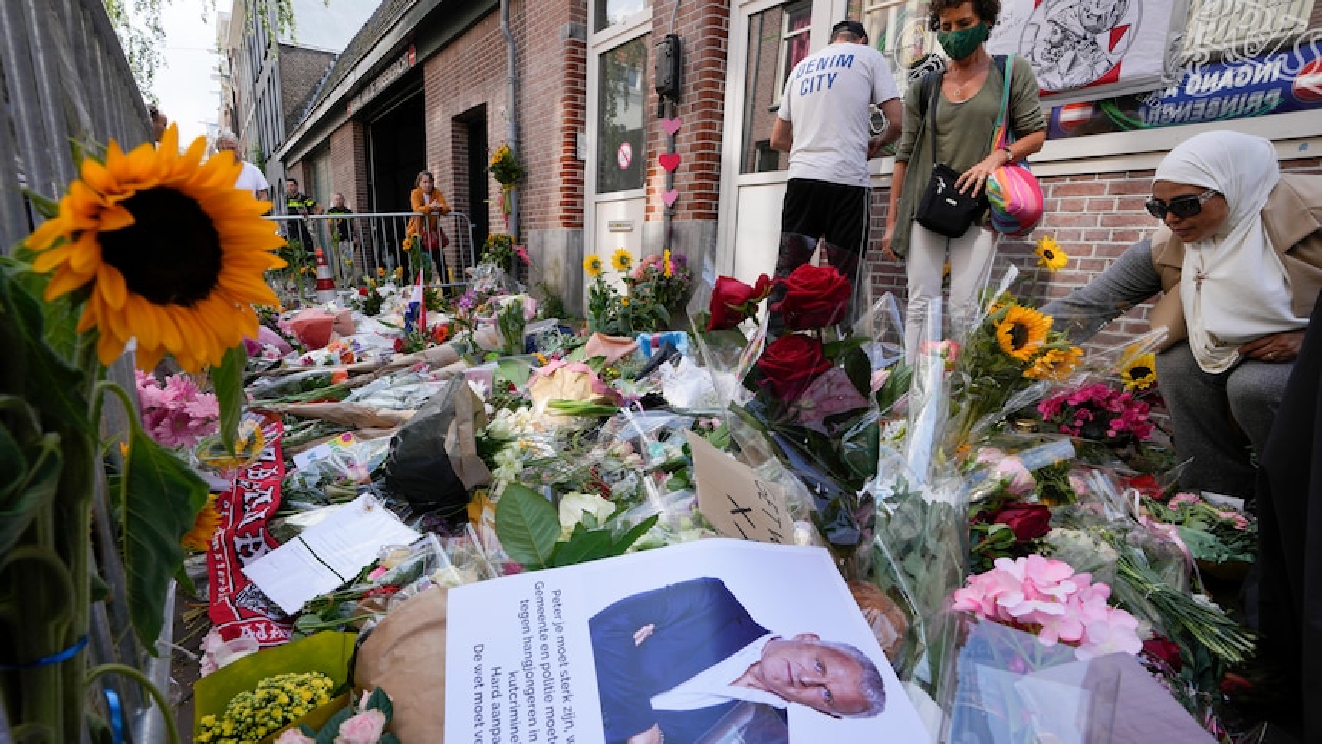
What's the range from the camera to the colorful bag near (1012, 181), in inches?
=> 102 inches
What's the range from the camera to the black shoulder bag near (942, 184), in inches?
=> 109 inches
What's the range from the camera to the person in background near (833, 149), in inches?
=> 126 inches
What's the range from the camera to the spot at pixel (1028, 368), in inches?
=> 63 inches
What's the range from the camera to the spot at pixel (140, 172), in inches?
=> 29 inches
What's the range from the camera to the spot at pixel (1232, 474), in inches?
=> 89 inches
